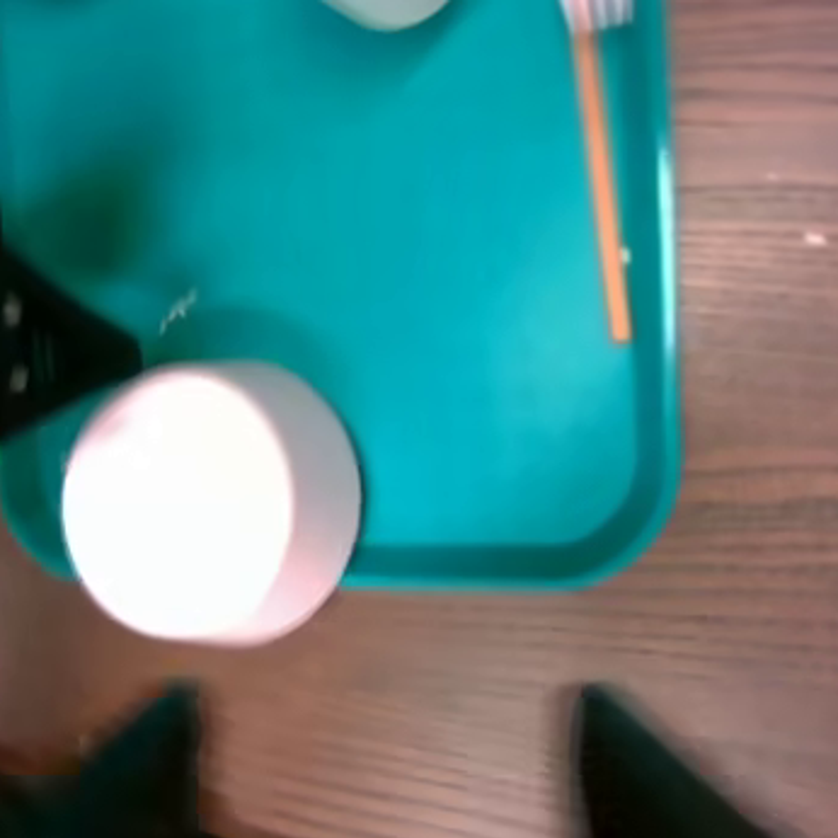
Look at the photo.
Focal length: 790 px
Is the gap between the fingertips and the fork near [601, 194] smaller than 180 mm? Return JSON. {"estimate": false}
